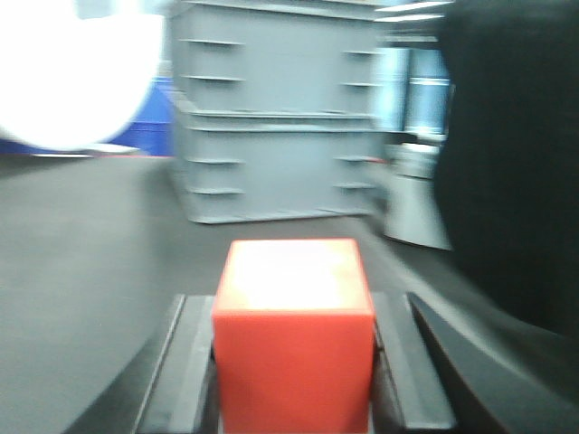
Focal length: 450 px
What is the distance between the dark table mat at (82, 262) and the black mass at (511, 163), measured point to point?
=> 0.657 m
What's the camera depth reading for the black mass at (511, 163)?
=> 0.579 m
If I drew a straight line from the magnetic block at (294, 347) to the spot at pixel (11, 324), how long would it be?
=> 0.606 m
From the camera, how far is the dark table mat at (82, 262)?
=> 0.732 m
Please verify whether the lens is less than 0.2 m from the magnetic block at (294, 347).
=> yes
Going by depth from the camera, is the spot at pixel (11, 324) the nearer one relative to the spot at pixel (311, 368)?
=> no
